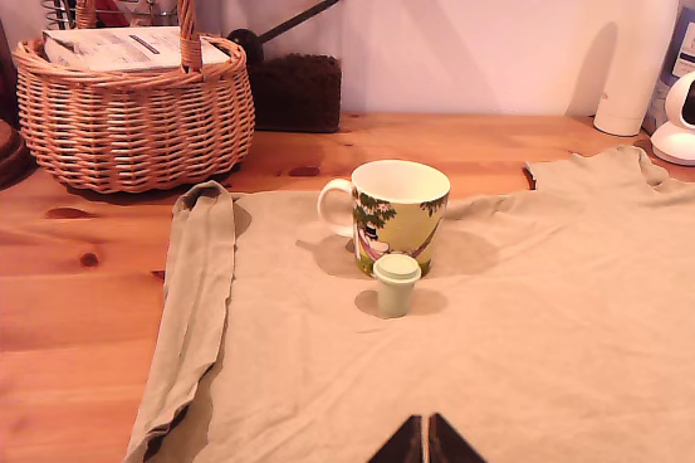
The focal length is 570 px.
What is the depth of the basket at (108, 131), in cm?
53.6
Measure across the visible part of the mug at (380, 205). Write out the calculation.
Actual span ≈ 10.3 cm
Edge pixels: (364, 271), (393, 160)
Span in pixels = √((393 - 364)² + (271 - 160)²) = 115 px
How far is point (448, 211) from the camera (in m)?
0.579
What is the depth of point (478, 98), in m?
0.871
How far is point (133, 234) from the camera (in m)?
0.514
